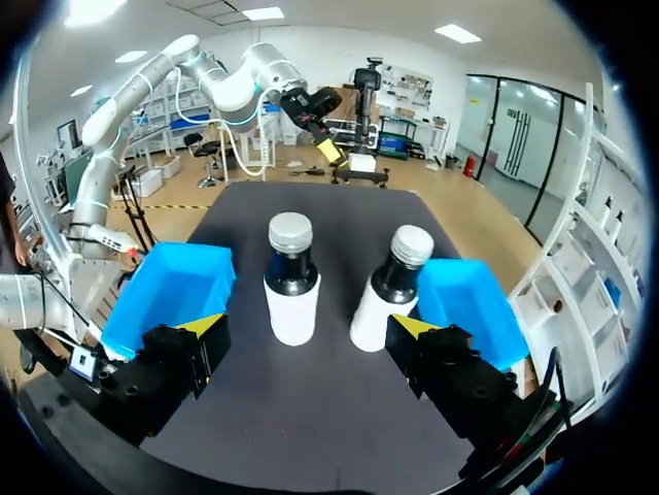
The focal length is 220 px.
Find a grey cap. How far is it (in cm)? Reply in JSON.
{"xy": [289, 231], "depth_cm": 18.6}
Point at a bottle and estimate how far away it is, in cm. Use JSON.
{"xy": [392, 286], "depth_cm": 21.6}
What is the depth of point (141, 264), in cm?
29.0
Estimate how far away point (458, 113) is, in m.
3.359
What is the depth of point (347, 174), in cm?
242.0
